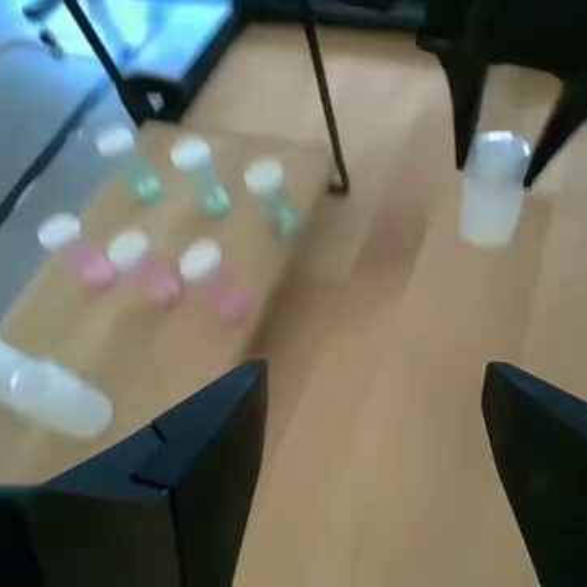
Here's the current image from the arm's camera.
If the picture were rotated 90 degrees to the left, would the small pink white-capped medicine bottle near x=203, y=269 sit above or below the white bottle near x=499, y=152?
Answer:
below
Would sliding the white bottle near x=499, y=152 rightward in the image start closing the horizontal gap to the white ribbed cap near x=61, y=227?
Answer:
no
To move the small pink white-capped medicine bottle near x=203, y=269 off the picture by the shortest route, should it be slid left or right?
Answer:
left
